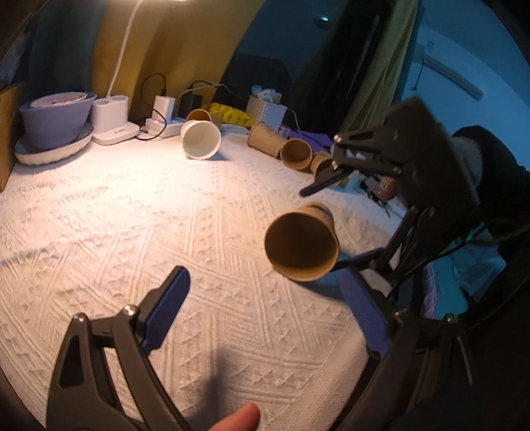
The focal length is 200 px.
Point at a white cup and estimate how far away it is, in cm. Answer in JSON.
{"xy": [201, 137], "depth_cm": 33.0}
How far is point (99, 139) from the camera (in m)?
0.263
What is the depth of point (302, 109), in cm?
114.0
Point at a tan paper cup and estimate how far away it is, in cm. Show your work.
Location: (264, 138)
Opposite edges: (260, 151), (272, 129)
Apparent span = √((272 − 260)² + (151 − 129)²) = 25 px
Real span ≈ 6.0 cm
Depth = focal length × real span / apparent span = 200 × 6.0 / 25 = 48.0 cm
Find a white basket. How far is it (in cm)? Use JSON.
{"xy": [271, 114], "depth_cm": 56.7}
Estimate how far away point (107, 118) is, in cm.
27.3
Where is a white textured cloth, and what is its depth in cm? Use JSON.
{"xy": [94, 228], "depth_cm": 14.8}
